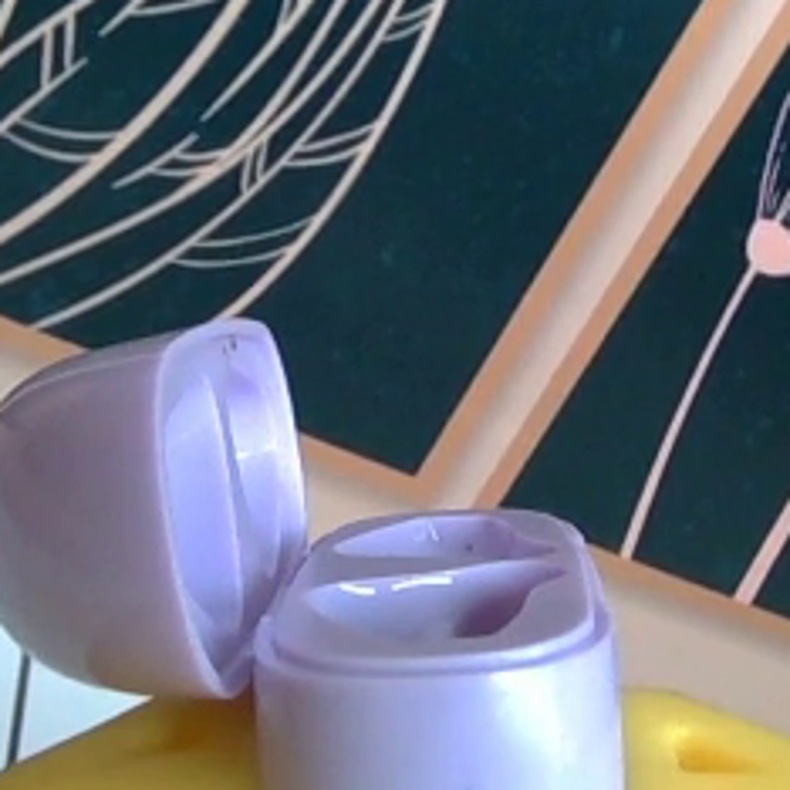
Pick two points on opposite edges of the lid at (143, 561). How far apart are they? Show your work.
Physical size ≈ 1.9 cm
Opposite edges: (117, 349), (160, 694)
Apparent size = √((160 - 117)² + (694 - 349)²) = 348 px
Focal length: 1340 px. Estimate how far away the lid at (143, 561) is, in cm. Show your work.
Distance = focal length · physical size / apparent size = 1340 · 1.9 / 348 = 7.3 cm
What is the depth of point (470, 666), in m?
0.066
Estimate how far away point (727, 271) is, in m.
0.588
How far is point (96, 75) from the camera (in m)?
0.506
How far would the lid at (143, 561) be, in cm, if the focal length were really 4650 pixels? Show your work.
Distance = focal length · physical size / apparent size = 4650 · 1.9 / 348 = 25.4 cm
